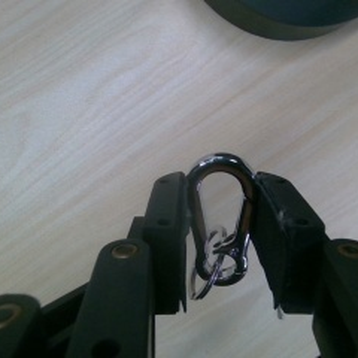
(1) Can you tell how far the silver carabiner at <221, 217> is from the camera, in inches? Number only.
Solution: 8.4
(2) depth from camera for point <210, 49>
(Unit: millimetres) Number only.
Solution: 199
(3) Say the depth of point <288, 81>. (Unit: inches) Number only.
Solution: 8.1
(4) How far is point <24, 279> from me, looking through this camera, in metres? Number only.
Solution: 0.209
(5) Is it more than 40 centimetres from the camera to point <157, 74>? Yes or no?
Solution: No.
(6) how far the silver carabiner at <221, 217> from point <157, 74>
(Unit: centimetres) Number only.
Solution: 10.0
